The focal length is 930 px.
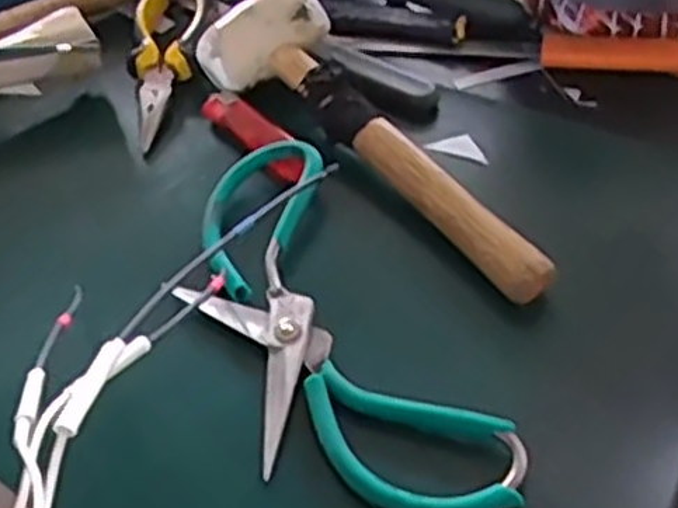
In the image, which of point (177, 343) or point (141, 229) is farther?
point (141, 229)

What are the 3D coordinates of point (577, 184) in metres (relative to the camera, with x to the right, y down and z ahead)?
(0.129, -0.037, 0.496)

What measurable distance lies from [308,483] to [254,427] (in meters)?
0.035

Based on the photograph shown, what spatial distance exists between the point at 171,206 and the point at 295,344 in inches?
5.05

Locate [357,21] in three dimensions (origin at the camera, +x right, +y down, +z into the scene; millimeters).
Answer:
(12, -152, 604)

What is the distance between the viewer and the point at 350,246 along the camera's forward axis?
0.499 m

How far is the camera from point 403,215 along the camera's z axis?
49.6 centimetres

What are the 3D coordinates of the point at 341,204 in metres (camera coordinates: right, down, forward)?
(0.002, -0.028, 0.515)

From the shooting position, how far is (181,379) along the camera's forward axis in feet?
1.375

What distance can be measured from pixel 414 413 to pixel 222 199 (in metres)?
0.157

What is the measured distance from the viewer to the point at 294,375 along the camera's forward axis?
1.318ft

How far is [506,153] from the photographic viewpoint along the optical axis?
51.0 cm

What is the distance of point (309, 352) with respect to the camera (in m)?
0.412

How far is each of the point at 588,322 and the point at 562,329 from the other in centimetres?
1.3

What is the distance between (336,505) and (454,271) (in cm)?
14.5

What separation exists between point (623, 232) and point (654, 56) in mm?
149

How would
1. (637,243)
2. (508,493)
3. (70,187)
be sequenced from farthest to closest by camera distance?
(70,187), (637,243), (508,493)

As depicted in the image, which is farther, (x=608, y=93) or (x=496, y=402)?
(x=608, y=93)

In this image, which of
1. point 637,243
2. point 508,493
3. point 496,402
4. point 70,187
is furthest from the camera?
point 70,187

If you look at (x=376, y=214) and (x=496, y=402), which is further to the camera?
(x=376, y=214)

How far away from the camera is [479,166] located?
50.4 cm

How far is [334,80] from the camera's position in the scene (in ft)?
1.687

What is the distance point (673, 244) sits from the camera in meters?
0.460
